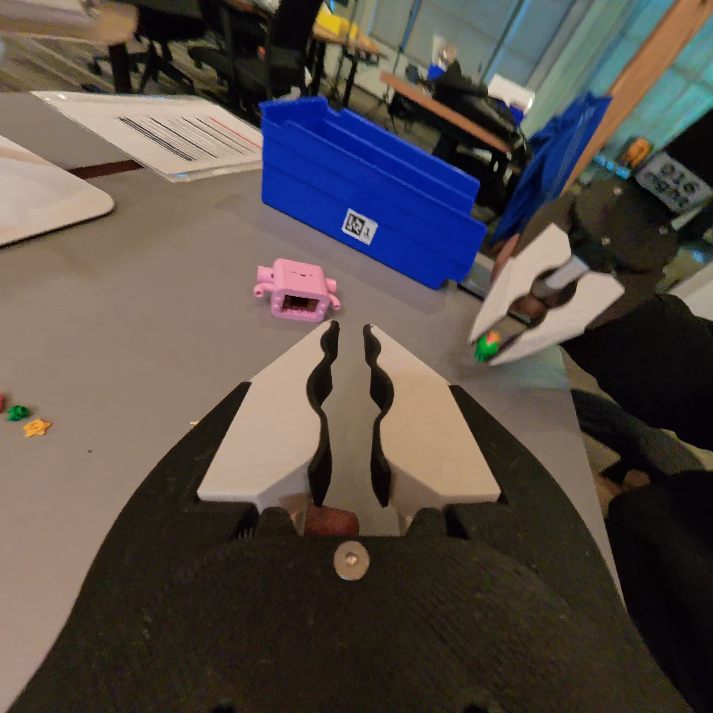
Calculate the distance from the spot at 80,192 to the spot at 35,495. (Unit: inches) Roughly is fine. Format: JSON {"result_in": 11}
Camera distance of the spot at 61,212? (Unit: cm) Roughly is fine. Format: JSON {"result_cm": 25}
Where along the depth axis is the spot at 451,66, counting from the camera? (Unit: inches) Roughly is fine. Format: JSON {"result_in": 48}
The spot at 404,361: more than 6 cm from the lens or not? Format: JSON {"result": true}
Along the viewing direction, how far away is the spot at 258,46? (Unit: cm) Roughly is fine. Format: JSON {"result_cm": 204}
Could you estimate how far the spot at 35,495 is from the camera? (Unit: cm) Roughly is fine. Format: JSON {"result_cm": 14}
